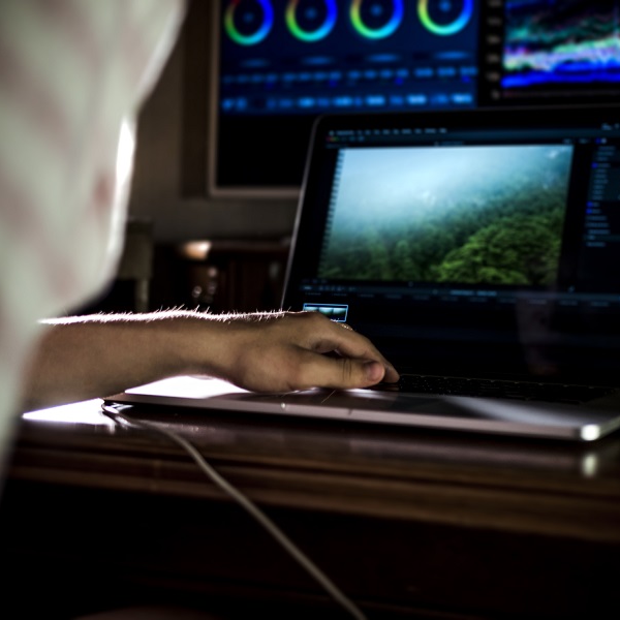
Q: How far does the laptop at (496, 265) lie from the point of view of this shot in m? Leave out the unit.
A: 1.25
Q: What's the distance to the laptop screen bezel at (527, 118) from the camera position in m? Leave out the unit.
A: 1.29
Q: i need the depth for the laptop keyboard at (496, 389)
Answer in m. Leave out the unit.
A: 1.11
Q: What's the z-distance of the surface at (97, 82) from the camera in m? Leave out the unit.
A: 0.51
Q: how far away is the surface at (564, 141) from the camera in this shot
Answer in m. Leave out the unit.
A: 1.26
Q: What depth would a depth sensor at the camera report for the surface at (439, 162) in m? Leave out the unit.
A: 1.31
